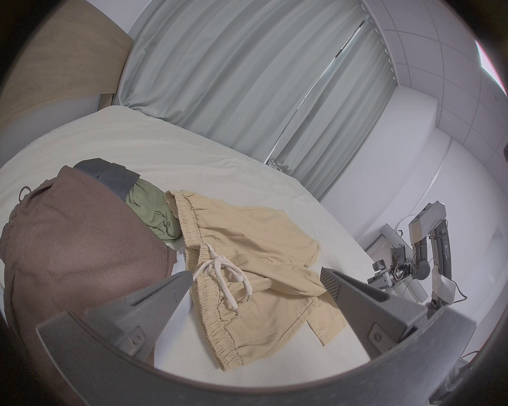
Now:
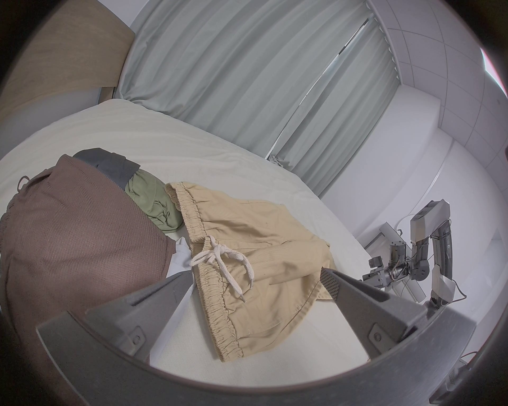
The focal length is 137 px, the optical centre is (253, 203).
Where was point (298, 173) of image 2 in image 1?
[297, 177]
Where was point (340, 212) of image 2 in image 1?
[340, 215]
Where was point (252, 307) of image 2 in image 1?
[248, 315]
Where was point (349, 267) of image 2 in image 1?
[350, 269]
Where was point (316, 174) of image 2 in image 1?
[316, 177]
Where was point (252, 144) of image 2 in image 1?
[251, 149]
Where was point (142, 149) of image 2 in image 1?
[141, 158]
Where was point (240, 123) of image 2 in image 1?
[238, 128]
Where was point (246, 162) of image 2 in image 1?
[245, 167]
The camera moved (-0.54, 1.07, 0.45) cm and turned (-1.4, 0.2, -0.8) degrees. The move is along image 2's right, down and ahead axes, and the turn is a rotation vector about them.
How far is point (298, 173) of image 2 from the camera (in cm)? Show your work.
In image 1: (297, 177)
Lens distortion: small
With the camera's turn undone = (297, 177) rotated by (1.4, -0.2, 0.8) degrees = (297, 174)
Disparity in x = 297 - 298 = -1 px, too small to triangulate
Depth ≈ 175.2 cm
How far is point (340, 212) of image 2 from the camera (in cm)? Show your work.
In image 1: (340, 215)
Lens distortion: too large to triangulate
Depth ≈ 202.3 cm
